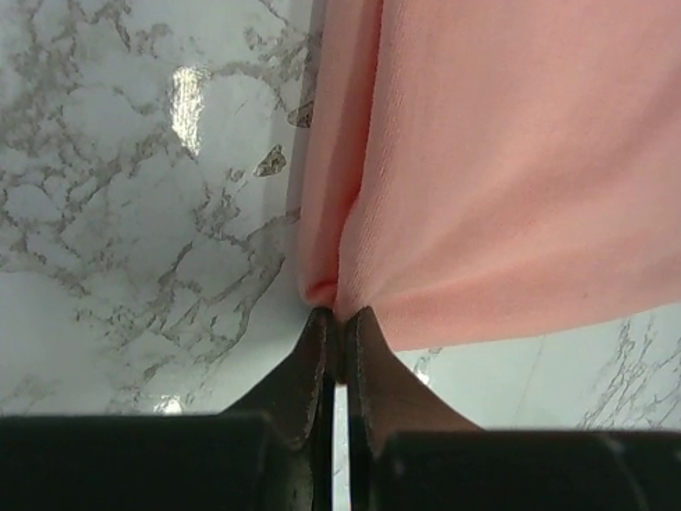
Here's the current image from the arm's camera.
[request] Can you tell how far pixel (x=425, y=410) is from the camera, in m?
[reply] The camera is 0.080 meters from pixel (x=425, y=410).
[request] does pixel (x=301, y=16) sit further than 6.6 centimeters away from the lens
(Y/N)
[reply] Y
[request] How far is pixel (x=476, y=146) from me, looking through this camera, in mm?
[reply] It's about 147 millimeters away.
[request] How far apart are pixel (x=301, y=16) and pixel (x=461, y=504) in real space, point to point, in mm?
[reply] roughly 106 millimeters
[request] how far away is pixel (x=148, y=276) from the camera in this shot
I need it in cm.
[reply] 12.2 centimeters.
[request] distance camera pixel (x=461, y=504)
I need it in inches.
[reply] 1.2 inches from the camera.
